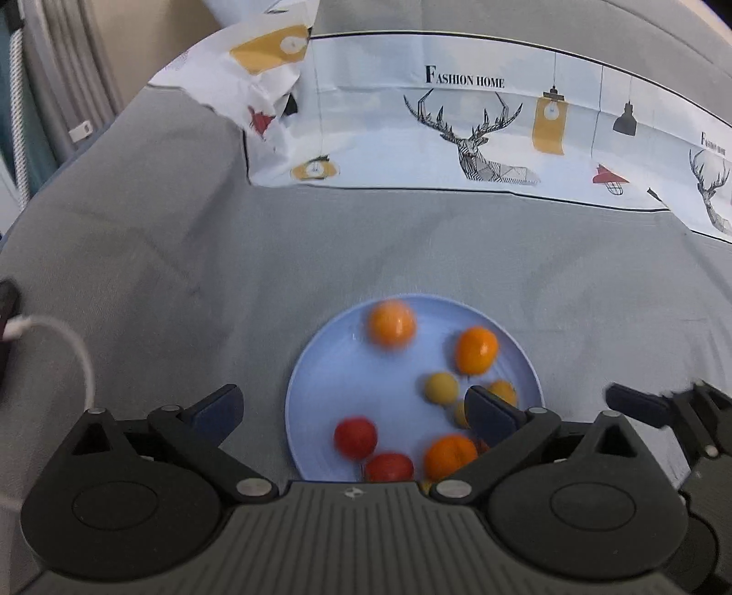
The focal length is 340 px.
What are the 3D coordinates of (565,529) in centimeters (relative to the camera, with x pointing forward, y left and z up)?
(4.2, -3.7, -4.0)

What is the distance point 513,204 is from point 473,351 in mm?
247

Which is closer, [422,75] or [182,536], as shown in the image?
[182,536]

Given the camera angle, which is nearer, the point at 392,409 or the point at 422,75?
the point at 392,409

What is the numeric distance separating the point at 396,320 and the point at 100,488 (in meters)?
0.238

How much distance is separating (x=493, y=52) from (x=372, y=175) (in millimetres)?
283

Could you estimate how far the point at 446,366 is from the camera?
26.8 centimetres

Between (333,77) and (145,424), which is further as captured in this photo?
(333,77)

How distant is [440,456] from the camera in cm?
20.7

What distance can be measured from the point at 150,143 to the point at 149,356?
0.186m

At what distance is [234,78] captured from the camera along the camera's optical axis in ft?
1.100

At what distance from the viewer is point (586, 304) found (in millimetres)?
308

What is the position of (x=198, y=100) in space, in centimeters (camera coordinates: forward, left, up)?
(28.9, 17.1, 22.2)

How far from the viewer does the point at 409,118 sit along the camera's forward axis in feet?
1.538

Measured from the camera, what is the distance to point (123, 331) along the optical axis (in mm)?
174

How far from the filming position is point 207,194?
0.884ft

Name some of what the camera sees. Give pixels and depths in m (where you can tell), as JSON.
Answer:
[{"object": "wrapped orange", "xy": [392, 323], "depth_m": 0.268}, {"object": "white charging cable", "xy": [78, 353]}, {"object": "light blue plate", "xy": [330, 366], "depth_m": 0.264}]

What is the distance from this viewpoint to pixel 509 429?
3.90 inches
